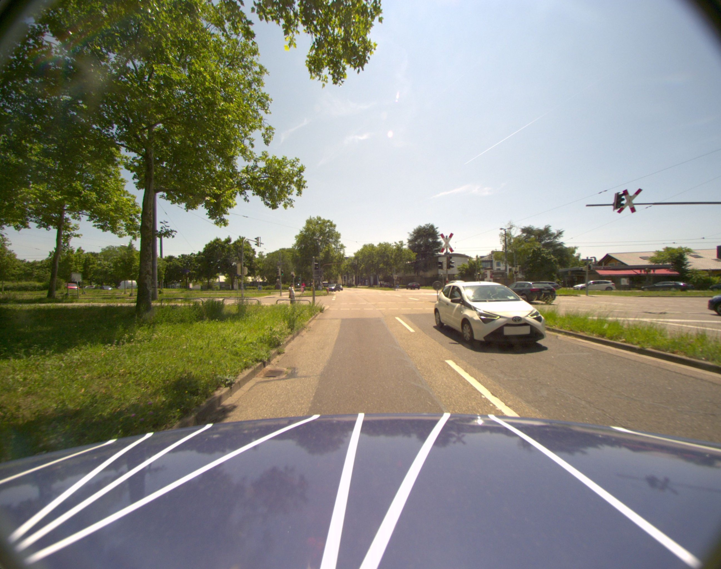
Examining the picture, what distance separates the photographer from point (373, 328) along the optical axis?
8873 mm

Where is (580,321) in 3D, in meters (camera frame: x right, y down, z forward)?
(5.72, 0.89, 6.62)

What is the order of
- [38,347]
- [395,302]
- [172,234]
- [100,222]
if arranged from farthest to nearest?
1. [100,222]
2. [395,302]
3. [172,234]
4. [38,347]

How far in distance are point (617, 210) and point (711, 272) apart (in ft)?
180

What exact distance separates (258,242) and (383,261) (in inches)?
2244

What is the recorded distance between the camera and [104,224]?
69.8ft

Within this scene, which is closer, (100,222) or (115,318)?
(115,318)

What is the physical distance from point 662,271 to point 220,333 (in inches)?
2451

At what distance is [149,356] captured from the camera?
516 centimetres

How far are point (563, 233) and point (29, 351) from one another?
93.9 metres

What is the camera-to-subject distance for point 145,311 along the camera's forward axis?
31.2ft

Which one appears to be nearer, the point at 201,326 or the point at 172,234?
the point at 201,326

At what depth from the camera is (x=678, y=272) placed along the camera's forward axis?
4109 cm

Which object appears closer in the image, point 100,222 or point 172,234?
point 172,234

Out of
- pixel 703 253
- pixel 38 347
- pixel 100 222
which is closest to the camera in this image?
pixel 38 347

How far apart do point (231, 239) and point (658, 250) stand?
8092 centimetres

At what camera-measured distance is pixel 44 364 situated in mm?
4769

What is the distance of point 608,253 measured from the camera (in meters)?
55.0

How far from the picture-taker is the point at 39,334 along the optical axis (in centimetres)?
716

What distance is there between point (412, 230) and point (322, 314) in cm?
6349

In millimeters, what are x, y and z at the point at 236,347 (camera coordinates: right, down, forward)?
(-2699, 1303, 5451)

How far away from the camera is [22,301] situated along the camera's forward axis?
17.9 m

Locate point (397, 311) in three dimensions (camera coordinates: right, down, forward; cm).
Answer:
(178, 124, 1282)
